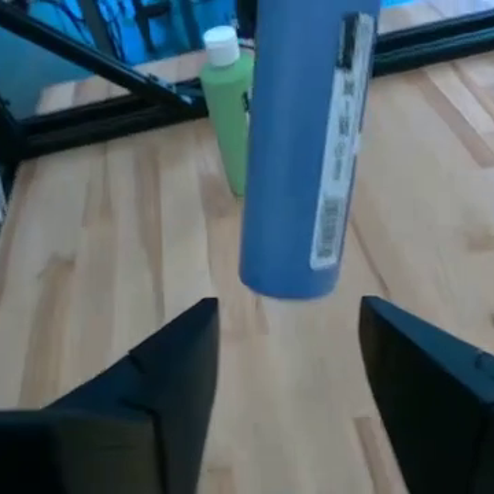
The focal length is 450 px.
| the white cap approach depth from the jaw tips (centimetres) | 30.9 |
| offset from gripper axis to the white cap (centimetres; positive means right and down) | [-4.1, -8.6] |
